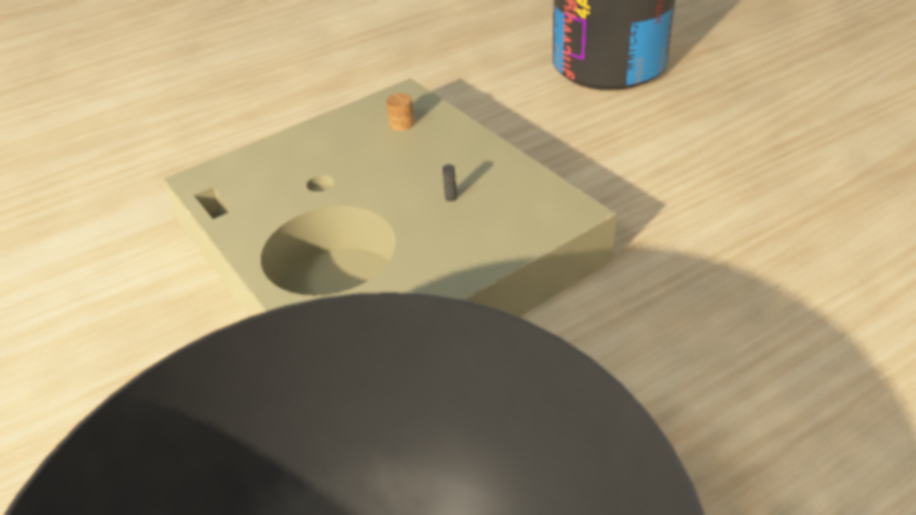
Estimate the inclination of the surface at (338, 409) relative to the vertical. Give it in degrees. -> 22
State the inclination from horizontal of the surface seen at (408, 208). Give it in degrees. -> 0
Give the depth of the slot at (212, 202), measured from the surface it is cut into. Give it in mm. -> 10
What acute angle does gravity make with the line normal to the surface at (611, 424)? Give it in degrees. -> 85
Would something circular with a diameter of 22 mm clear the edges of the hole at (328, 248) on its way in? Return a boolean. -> true
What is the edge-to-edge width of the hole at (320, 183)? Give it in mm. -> 10
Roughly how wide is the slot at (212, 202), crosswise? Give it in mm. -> 7
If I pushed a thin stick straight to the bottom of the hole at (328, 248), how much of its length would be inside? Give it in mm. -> 19
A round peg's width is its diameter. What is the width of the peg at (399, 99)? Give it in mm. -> 10
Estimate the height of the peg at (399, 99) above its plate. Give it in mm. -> 11
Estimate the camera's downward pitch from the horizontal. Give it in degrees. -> 42
